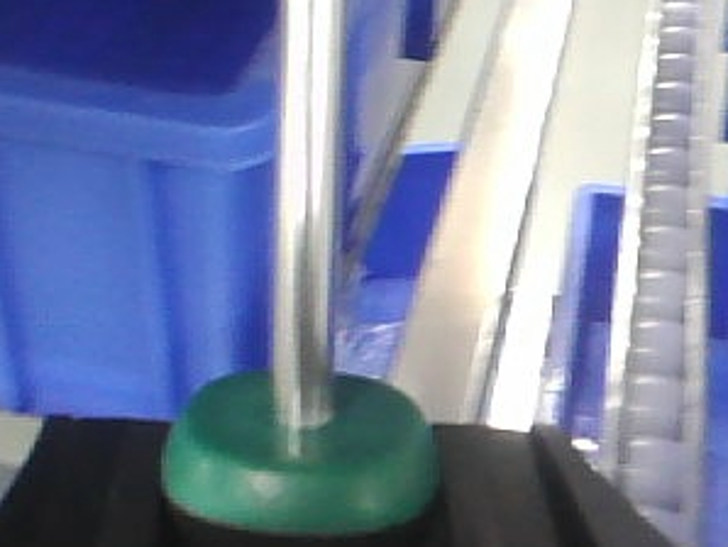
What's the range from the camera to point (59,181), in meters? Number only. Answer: 0.394
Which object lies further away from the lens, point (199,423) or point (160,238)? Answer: point (160,238)
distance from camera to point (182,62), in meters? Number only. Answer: 0.729
